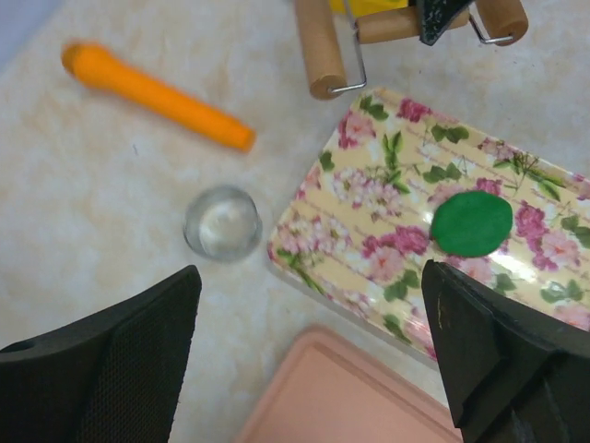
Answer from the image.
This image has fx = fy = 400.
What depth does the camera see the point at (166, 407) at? 113 millimetres, roughly.
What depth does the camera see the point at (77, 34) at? 504 millimetres, roughly.
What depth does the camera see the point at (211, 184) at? 422 millimetres, roughly.
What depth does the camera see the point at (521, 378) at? 79 millimetres, roughly.
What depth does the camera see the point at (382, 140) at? 404 millimetres, roughly.
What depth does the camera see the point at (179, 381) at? 125 millimetres, roughly.
